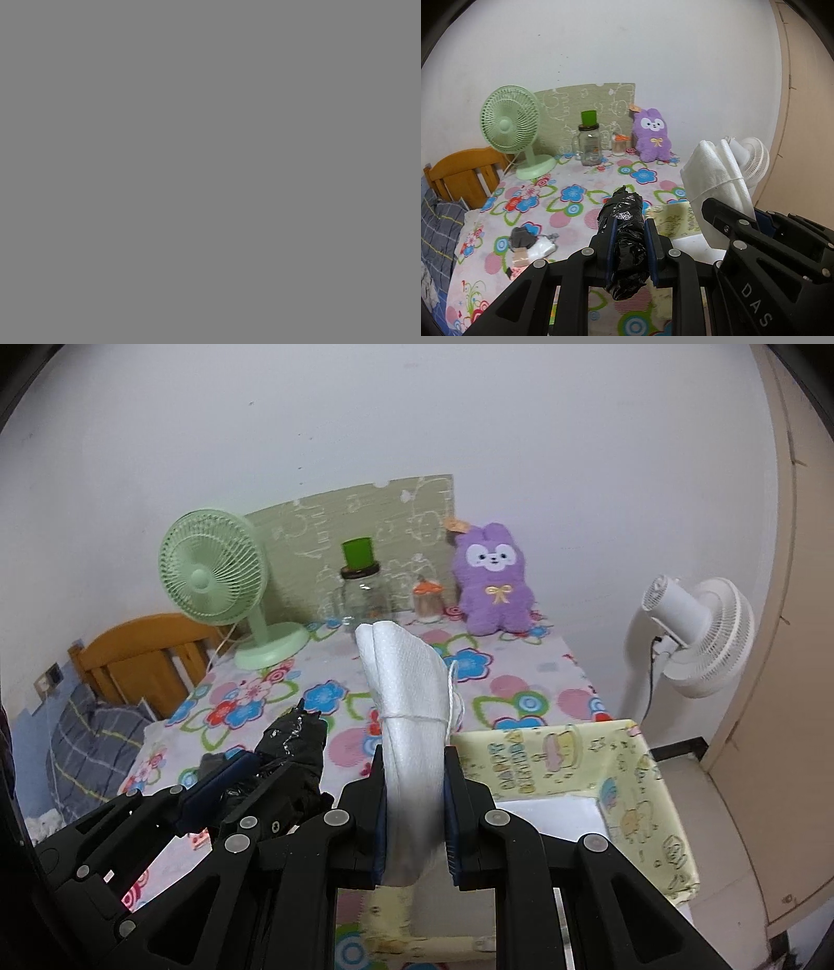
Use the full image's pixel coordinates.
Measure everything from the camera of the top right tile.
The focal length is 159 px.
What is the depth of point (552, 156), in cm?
62.9
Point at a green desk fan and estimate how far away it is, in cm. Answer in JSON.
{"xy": [511, 129], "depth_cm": 33.5}
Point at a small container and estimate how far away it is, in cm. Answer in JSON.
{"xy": [619, 144], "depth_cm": 58.8}
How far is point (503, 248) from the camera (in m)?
0.241
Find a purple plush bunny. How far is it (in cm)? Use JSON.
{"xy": [653, 135], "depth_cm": 54.9}
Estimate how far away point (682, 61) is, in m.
0.507
